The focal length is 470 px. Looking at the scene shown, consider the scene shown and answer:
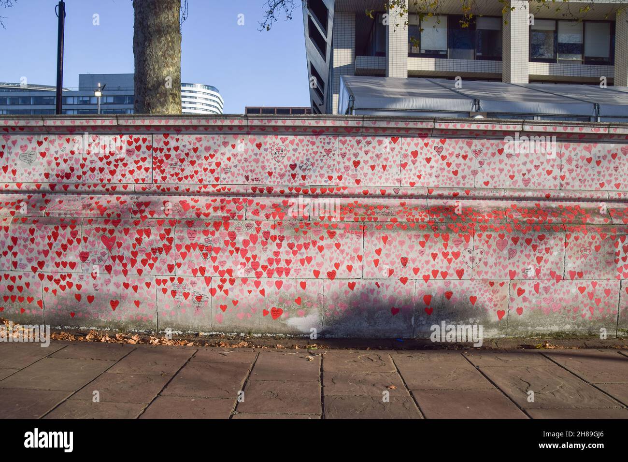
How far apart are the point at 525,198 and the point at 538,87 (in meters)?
11.9

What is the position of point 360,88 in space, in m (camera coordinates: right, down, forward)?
(1.34, -4.14, 13.51)

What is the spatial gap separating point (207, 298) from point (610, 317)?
4756mm

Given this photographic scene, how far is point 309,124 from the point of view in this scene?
5535 millimetres

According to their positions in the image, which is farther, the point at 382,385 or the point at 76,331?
the point at 76,331

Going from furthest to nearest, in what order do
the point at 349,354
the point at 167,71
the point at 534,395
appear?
the point at 167,71 → the point at 349,354 → the point at 534,395

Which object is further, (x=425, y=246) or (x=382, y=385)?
(x=425, y=246)

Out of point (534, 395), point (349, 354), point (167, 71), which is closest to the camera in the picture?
point (534, 395)

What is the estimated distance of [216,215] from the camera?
546cm

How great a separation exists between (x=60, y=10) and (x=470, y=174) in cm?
1444

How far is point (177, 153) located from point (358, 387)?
137 inches

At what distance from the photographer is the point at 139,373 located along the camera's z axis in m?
4.21

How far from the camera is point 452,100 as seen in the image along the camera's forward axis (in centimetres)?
1220

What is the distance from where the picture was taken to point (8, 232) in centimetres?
560

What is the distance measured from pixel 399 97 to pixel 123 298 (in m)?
9.12

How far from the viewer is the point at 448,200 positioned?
18.5ft

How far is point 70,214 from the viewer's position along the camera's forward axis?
5578 mm

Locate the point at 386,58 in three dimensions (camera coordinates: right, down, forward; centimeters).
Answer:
(329, -781, 2106)

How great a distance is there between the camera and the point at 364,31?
981 inches

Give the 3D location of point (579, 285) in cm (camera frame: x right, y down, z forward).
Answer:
(312, 64, 548)

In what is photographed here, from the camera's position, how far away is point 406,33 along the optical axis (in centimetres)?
2070

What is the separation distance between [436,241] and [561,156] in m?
1.93

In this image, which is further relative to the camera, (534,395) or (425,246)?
(425,246)
